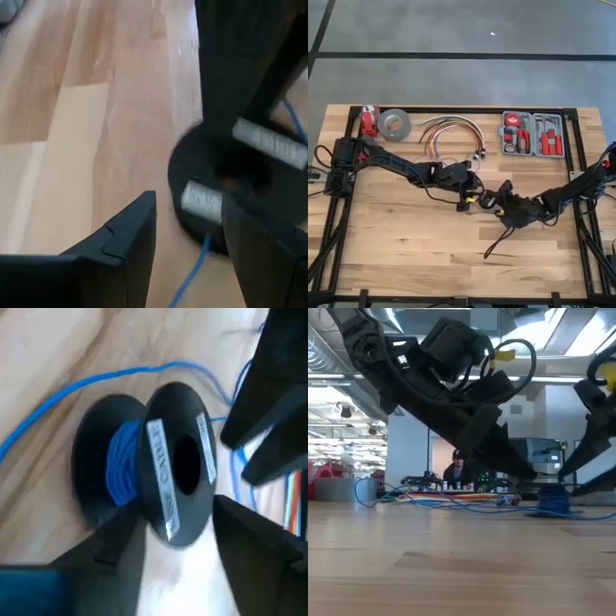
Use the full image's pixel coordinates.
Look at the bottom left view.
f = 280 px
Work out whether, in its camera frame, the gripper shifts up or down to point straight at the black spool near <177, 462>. Up.
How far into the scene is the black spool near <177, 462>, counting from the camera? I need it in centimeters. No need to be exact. 11cm.
